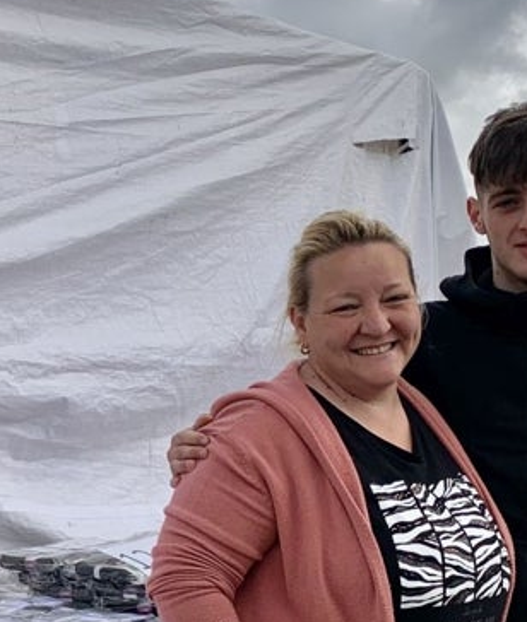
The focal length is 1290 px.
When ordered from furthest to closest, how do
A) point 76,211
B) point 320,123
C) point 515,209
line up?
1. point 320,123
2. point 76,211
3. point 515,209

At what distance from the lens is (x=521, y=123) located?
1969mm

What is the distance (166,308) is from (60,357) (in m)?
0.41

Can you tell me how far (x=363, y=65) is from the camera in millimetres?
4259

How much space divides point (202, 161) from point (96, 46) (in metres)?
0.47

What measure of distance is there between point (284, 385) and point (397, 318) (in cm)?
17

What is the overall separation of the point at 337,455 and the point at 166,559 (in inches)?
9.8

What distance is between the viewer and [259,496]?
1.57 meters

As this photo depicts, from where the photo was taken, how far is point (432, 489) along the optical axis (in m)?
1.71

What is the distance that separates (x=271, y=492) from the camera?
1.57 metres

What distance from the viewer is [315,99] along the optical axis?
4.13 meters

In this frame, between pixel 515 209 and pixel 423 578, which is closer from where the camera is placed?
pixel 423 578

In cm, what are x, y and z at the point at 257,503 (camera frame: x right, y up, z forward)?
(-1, -23, 156)

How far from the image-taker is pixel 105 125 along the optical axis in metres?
3.62

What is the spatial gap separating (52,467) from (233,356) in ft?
2.33

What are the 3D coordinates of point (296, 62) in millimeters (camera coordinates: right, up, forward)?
(99, 765, 4093)

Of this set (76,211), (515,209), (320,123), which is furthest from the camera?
(320,123)

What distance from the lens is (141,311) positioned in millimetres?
3683

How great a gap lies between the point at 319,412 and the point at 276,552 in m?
0.19

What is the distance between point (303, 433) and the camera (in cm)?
162

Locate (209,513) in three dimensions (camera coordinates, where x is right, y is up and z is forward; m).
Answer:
(-0.07, -0.25, 1.56)

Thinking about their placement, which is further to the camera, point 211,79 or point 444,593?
point 211,79
